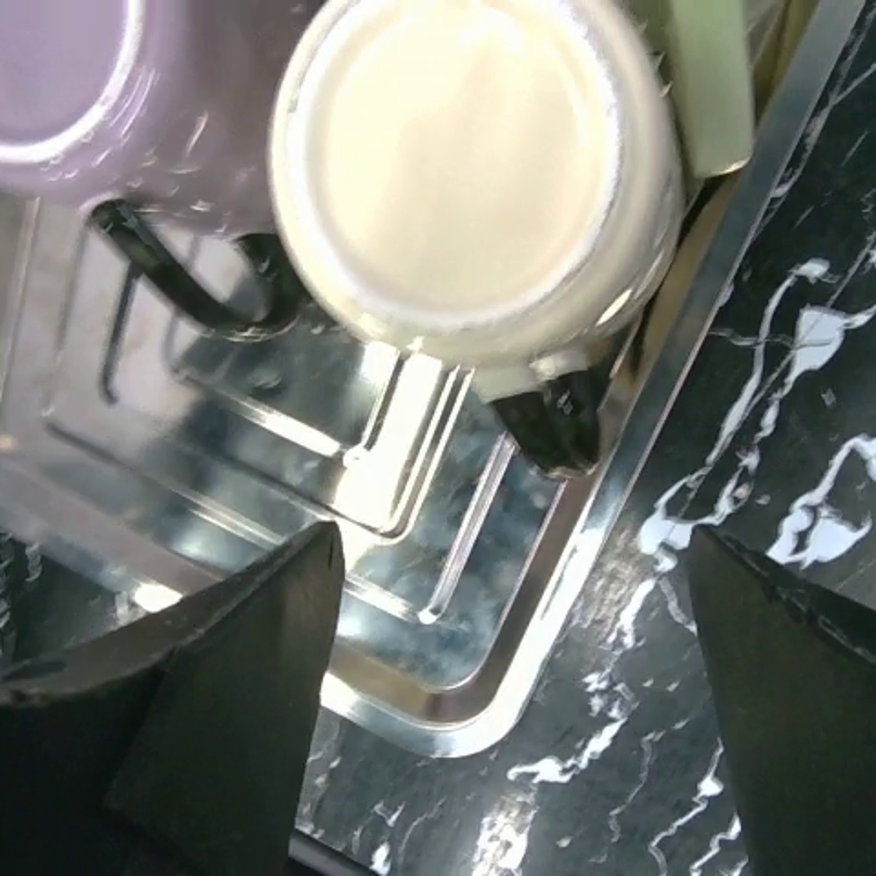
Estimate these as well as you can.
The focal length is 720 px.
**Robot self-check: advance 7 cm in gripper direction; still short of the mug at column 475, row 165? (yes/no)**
No.

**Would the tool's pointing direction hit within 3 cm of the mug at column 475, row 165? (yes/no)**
No.

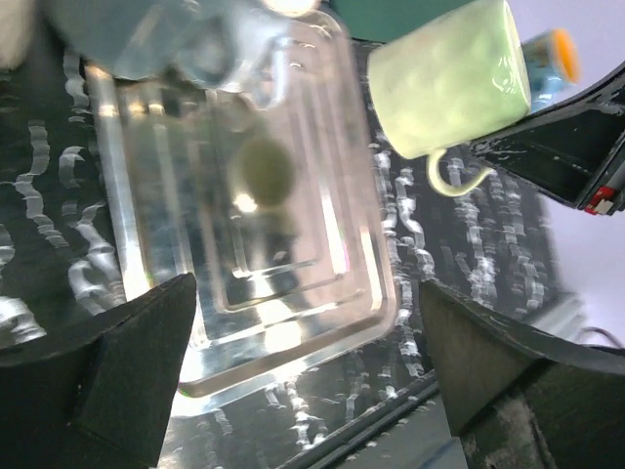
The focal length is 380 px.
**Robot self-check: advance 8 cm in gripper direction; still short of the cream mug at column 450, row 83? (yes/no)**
Yes.

